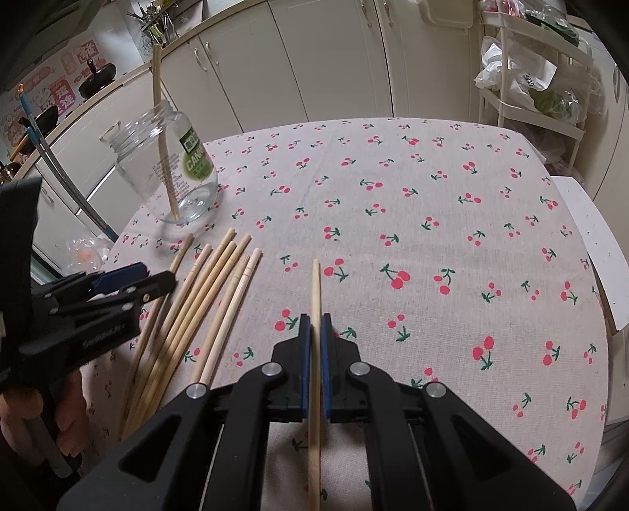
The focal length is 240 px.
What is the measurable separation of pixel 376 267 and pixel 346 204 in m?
0.061

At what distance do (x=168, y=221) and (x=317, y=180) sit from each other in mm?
157

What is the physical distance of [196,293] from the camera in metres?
0.167

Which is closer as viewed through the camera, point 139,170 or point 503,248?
point 503,248

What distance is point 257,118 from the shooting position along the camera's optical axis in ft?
3.284

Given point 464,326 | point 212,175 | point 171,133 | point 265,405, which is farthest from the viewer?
point 212,175

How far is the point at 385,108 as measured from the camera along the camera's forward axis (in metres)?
0.791

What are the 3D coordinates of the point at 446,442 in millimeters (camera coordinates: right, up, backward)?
(34, -47, -43)

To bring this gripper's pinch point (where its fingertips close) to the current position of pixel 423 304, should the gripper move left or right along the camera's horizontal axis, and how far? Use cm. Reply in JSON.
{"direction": "right", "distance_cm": 5.7}

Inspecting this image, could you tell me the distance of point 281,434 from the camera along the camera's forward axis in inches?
3.95

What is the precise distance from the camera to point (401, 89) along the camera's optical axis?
0.689 metres

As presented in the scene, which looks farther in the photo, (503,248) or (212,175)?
(212,175)

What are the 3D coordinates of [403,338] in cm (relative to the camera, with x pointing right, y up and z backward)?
(4.5, -3.9, -11.4)

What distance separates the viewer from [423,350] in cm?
10.8

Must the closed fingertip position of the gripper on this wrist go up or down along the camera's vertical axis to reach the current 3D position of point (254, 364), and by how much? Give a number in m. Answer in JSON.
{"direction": "down", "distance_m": 0.021}

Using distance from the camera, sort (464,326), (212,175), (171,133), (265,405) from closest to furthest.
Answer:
1. (265,405)
2. (464,326)
3. (171,133)
4. (212,175)

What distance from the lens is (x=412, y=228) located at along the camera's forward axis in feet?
0.493

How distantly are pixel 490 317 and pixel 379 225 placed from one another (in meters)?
0.094

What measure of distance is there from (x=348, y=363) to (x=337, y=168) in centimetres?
17.3

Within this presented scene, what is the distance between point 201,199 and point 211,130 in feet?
4.021

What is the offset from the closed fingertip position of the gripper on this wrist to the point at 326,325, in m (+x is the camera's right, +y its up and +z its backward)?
(0.004, 0.008, 0.019)

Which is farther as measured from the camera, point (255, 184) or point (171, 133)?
point (255, 184)

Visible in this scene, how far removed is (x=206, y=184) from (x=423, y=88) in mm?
878

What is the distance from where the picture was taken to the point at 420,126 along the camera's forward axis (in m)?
0.214

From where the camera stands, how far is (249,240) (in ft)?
0.601

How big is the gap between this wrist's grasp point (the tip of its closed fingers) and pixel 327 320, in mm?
18

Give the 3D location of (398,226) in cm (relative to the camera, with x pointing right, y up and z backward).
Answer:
(5.5, 2.5, -15.5)
